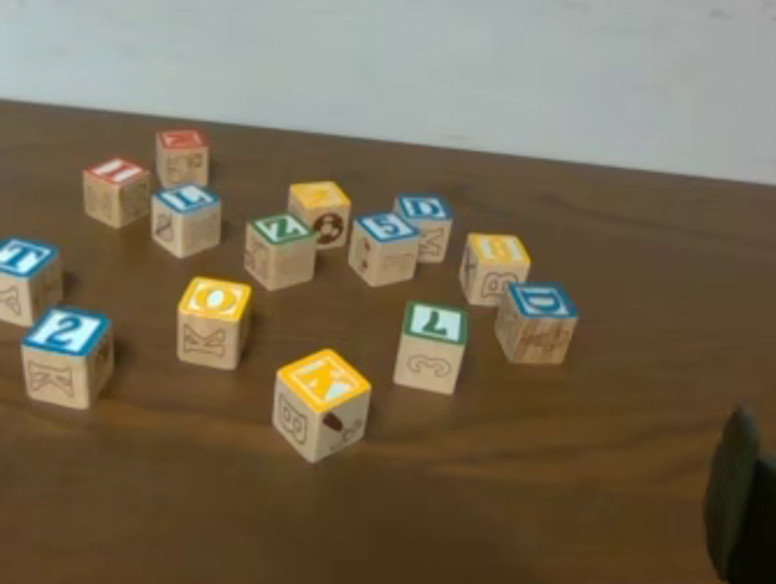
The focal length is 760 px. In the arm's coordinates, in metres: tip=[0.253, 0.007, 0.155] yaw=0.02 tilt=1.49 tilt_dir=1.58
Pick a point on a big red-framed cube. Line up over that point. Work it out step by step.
Big red-framed cube: pixel (115, 182)
Spot straight below the gripper: below the image
Error right in the image ≈ -0.116 m
Error up in the image ≈ 0.344 m
Image right, in the arm's axes = (cos(yaw), sin(yaw)) = (cos(0.02), sin(0.02)) = (1.000, 0.020)
Image up, in the arm's axes = (-sin(yaw), cos(yaw)) = (-0.020, 1.000)
Move = error right · image right + error up · image up = -0.116 · (1.000, 0.020) + 0.344 · (-0.020, 1.000) = (-0.123, 0.342) m
Goal = tip + move = (0.253, 0.007) + (-0.123, 0.342) = (0.130, 0.349) m
Distance to move = √((-0.123)² + 0.342²) = 0.363 m
Already lined up (within 0.02 m)? 0.363 ≥ 0.02, so no
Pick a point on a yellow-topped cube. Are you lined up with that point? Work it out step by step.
Yellow-topped cube: pixel (321, 392)
Spot straight below the gripper: below the image
Error right in the image ≈ 0.009 m
Error up in the image ≈ 0.177 m
Image right, in the arm's axes = (cos(yaw), sin(yaw)) = (cos(0.02), sin(0.02)) = (1.000, 0.020)
Image up, in the arm's axes = (-sin(yaw), cos(yaw)) = (-0.020, 1.000)
Move = error right · image right + error up · image up = 0.009 · (1.000, 0.020) + 0.177 · (-0.020, 1.000) = (0.005, 0.177) m
Goal = tip + move = (0.253, 0.007) + (0.005, 0.177) = (0.258, 0.184) m
Distance to move = √(0.005² + 0.177²) = 0.177 m
Lined up (within 0.02 m)? 0.177 ≥ 0.02, so no
